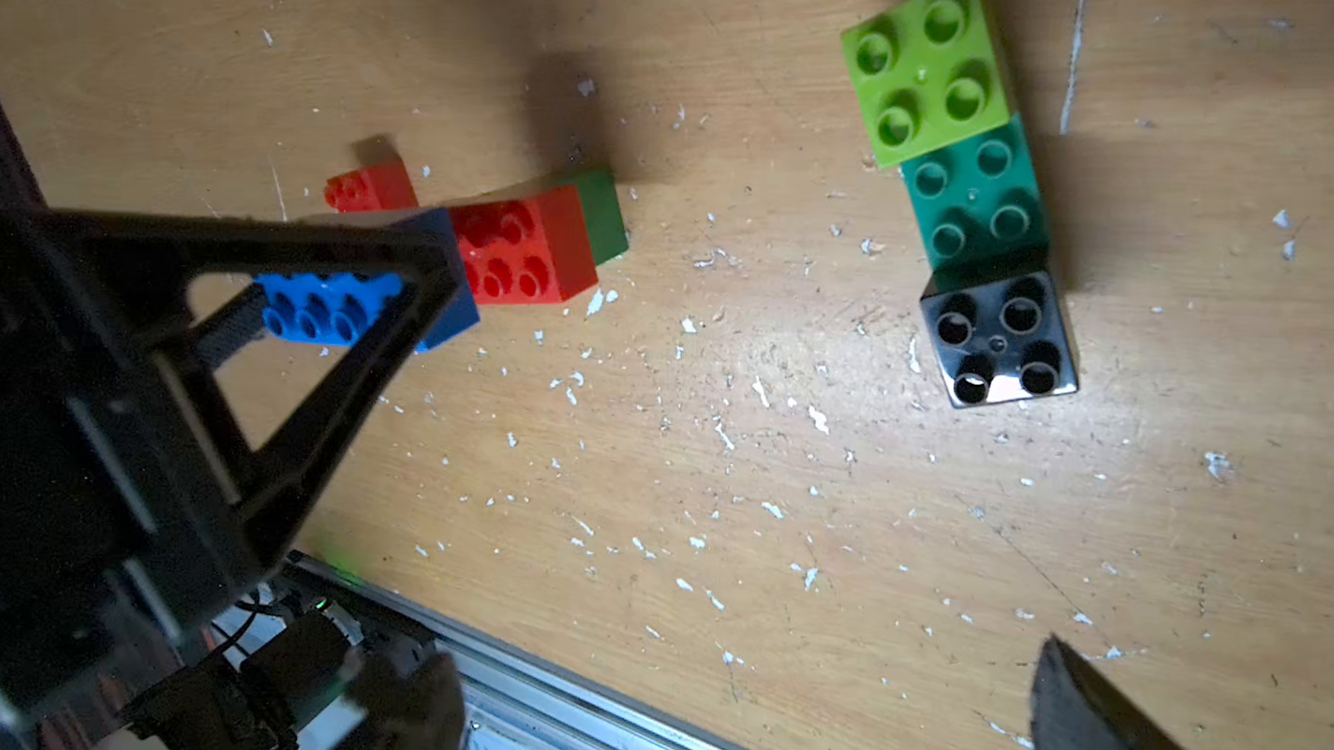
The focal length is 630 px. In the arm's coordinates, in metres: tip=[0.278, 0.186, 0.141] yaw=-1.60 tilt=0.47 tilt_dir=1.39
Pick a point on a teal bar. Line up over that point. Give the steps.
Teal bar: at (975, 196)
Spot straight below the gripper: (920, 339)
Offset right in the picture ≈ 0.013 m
Offset up in the picture ≈ 0.048 m
Picture right, in the arm's axes = (cos(yaw), sin(yaw)) = (cos(-1.60), sin(-1.60)) = (-0.029, -1.000)
Picture up, in the arm's axes = (-sin(yaw), cos(yaw)) = (1.000, -0.029)
Move = offset right × picture right + offset up × picture up = 0.013 × (-0.029, -1.000) + 0.048 × (1.000, -0.029) = (0.048, -0.014) m
Goal = tip + move = (0.278, 0.186) + (0.048, -0.014) = (0.326, 0.172) m
Distance to move = √(0.048² + (-0.014)²) = 0.050 m
Lined up already (within 0.02 m)? 0.050 ≥ 0.02, so no
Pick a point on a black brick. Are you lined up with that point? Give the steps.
Black brick: at (1000, 336)
Spot straight below the gripper: (920, 339)
Offset right in the picture ≈ 0.024 m
Offset up in the picture ≈ 0.021 m
Picture right, in the arm's axes = (cos(yaw), sin(yaw)) = (cos(-1.60), sin(-1.60)) = (-0.029, -1.000)
Picture up, in the arm's axes = (-sin(yaw), cos(yaw)) = (1.000, -0.029)
Move = offset right × picture right + offset up × picture up = 0.024 × (-0.029, -1.000) + 0.021 × (1.000, -0.029) = (0.020, -0.025) m
Goal = tip + move = (0.278, 0.186) + (0.020, -0.025) = (0.298, 0.161) m
Distance to move = √(0.020² + (-0.025)²) = 0.032 m
Lined up (within 0.02 m)? 0.032 ≥ 0.02, so no
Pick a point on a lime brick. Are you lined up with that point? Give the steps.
Lime brick: at (926, 69)
Spot straight below the gripper: (920, 339)
Offset right in the picture ≈ 0.000 m
Offset up in the picture ≈ 0.078 m
Picture right, in the arm's axes = (cos(yaw), sin(yaw)) = (cos(-1.60), sin(-1.60)) = (-0.029, -1.000)
Picture up, in the arm's axes = (-sin(yaw), cos(yaw)) = (1.000, -0.029)
Move = offset right × picture right + offset up × picture up = 0.000 × (-0.029, -1.000) + 0.078 × (1.000, -0.029) = (0.078, -0.002) m
Goal = tip + move = (0.278, 0.186) + (0.078, -0.002) = (0.356, 0.184) m
Distance to move = √(0.078² + (-0.002)²) = 0.078 m
Lined up (within 0.02 m)? 0.078 ≥ 0.02, so no
